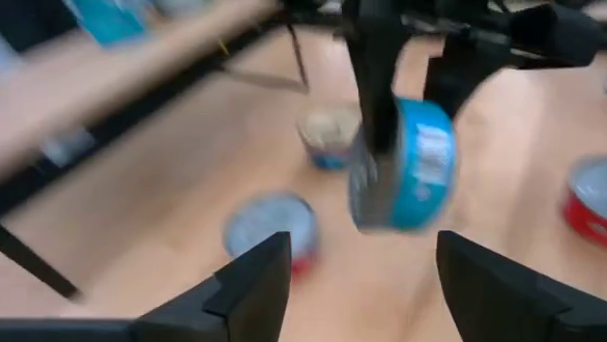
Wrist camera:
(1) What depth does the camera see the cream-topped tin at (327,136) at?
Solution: 37.6 centimeters
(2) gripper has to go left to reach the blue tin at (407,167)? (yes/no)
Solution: no
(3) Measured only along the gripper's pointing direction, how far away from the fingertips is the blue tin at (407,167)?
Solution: 6.6 centimeters
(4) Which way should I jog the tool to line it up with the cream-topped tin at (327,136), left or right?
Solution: left
